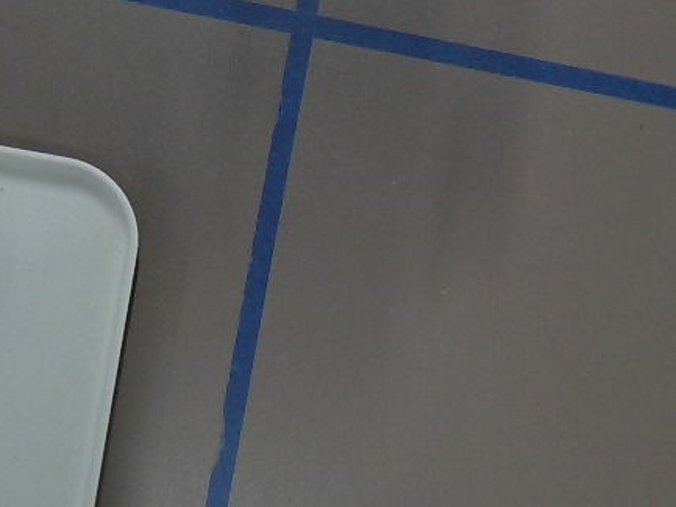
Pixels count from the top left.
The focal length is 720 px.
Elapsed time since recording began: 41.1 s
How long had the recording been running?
41.1 s
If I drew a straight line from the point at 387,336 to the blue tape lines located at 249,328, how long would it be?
6.5 centimetres
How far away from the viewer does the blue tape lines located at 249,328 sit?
32.9 centimetres
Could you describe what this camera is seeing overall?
The camera looks down on a plain grey-brown surface marked with strips of blue tape that cross near the top. At the left, part of a pale, tray-like object with a rounded corner and a raised rim comes into view. The rest of the surface is mostly empty, with just a few tiny specks.
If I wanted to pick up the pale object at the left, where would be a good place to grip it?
By its raised rim
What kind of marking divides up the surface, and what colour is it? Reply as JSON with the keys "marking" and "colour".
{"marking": "crossing strips of tape", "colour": "blue"}
